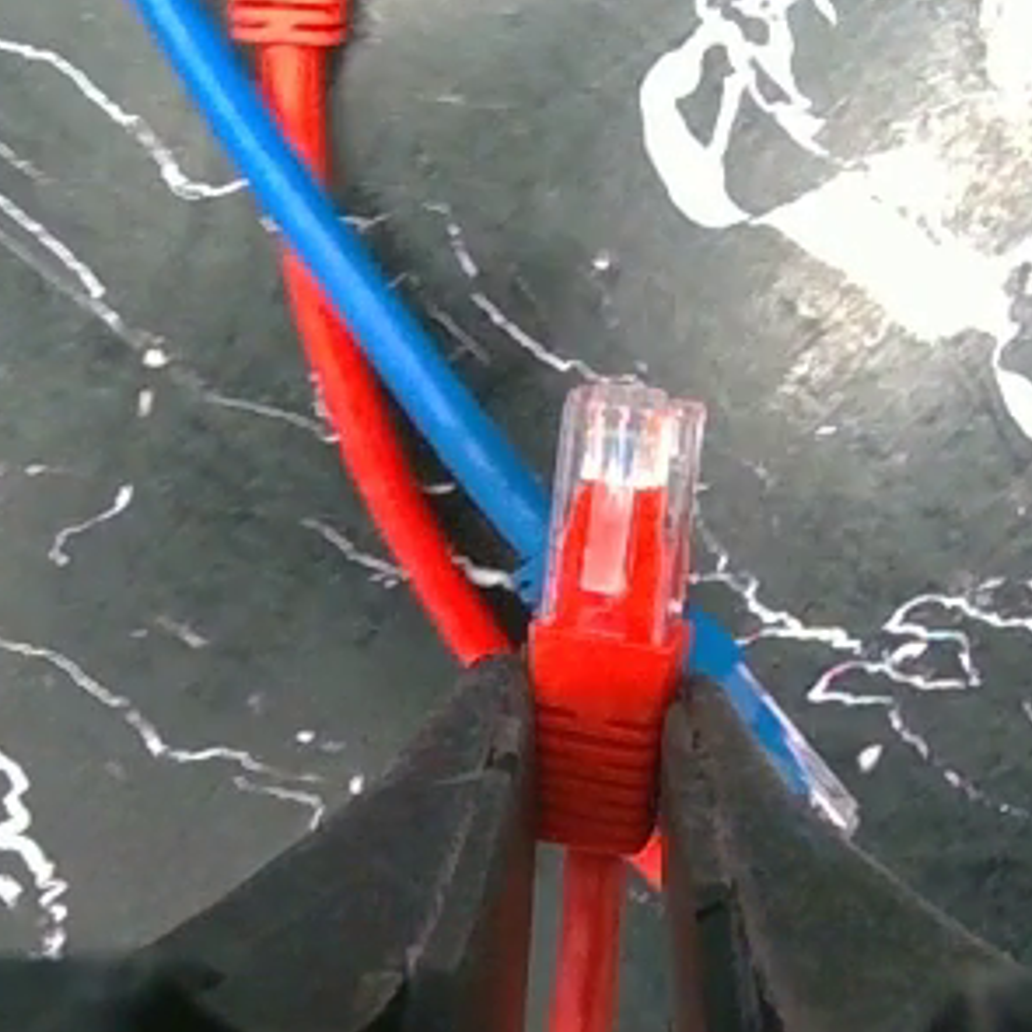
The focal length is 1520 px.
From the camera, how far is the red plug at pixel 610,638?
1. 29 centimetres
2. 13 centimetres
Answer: 2.
